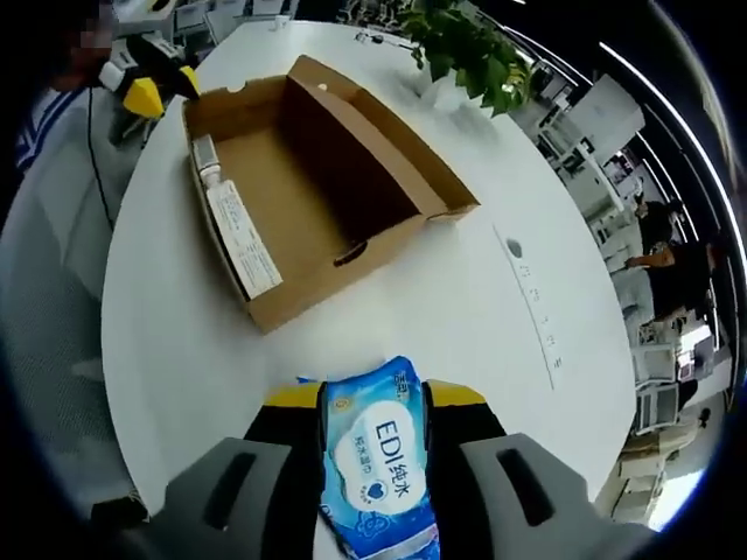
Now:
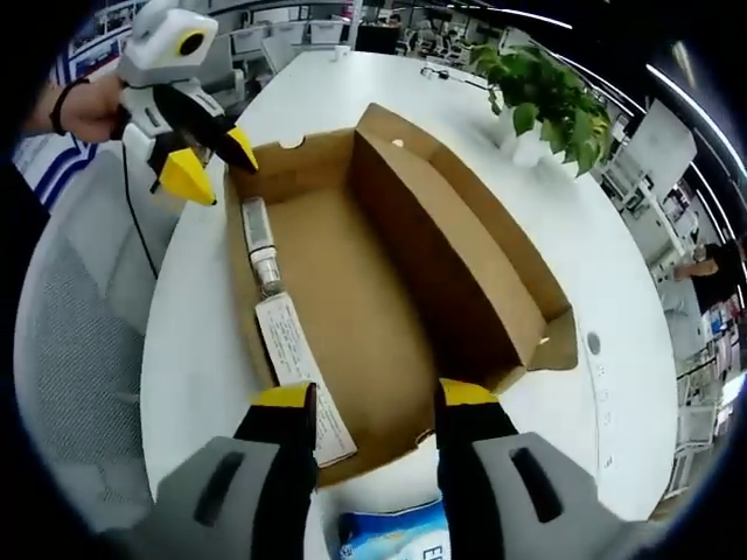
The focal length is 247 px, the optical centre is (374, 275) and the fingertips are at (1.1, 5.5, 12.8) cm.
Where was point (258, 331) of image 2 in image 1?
[208, 207]
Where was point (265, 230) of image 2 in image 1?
[212, 153]
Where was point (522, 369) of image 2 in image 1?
[421, 217]
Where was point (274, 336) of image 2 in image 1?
[220, 208]
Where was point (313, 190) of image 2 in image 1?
[251, 127]
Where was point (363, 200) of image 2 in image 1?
[293, 133]
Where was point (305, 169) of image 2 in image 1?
[245, 109]
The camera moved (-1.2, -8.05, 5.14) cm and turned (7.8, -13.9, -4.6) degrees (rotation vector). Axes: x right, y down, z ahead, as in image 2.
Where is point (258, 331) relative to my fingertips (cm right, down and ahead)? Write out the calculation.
In image 1: (208, 207)
Lens distortion: too large to triangulate
Depth by eye ≈ 15.0 cm
Right of the camera ≈ -7.8 cm
Down from the camera ≈ 3.8 cm
From the fingertips = (right, down, depth) - fingertips = (-7.8, 3.8, 15.0) - (1.1, 5.5, 12.8) = (-8.9, -1.7, 2.2) cm
Would closing now pinch that exact spot? no
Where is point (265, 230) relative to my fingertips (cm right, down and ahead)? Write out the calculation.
In image 1: (212, 153)
Lens distortion: too large to triangulate
Depth by eye ≈ 23.0 cm
Right of the camera ≈ -11.1 cm
Down from the camera ≈ -4.6 cm
From the fingertips = (right, down, depth) - fingertips = (-11.1, -4.6, 23.0) - (1.1, 5.5, 12.8) = (-12.2, -10.1, 10.2) cm
Would closing now pinch that exact spot? no
